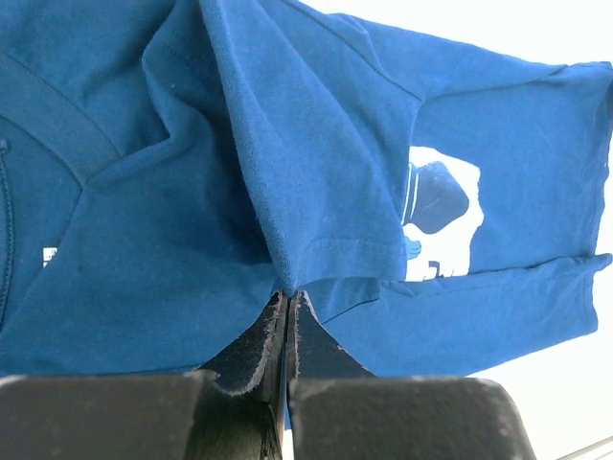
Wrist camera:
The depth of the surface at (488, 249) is 13.5 in.
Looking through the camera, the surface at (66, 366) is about 6.6 in away.
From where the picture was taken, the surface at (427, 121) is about 11.1 in away.
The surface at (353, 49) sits 9.1 in from the camera.
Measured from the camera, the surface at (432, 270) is 12.0 in away.
